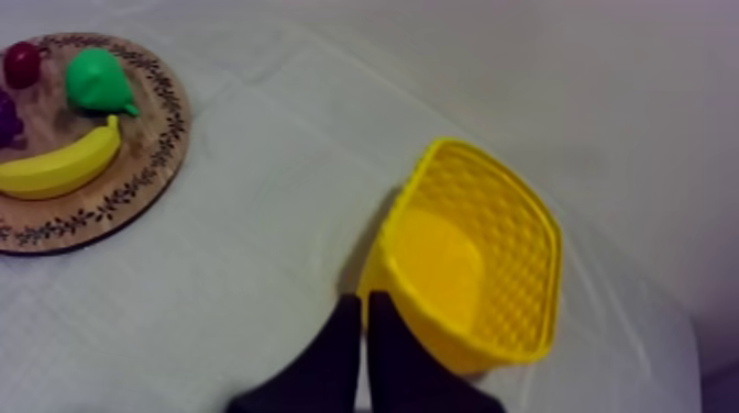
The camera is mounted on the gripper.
Query: Which lies at the greater depth: the spot at 239,60 or the spot at 546,261?
Result: spot at 239,60
Query: Judging from the image, how far is the basket at 473,269 from the spot at 480,374 (metres)? Leave out the unit.
Result: 0.12
Query: depth of the basket at 473,269
(Unit: metres) Leave out the unit.
Result: 0.48
Query: The spot at 268,64 — depth (metres)? Leave out the unit.
Result: 0.53
Query: Would you say the spot at 480,374 is behind the spot at 99,197, depth-wise, from the camera's view?
Result: yes
Query: dist the spot at 546,261 to the spot at 679,54 (metres)? Leave out the unit.
Result: 0.38
Query: Measure how far the spot at 239,60 and the spot at 99,197 are from each other. (Unit: metres) Leave out the unit.
Result: 0.27
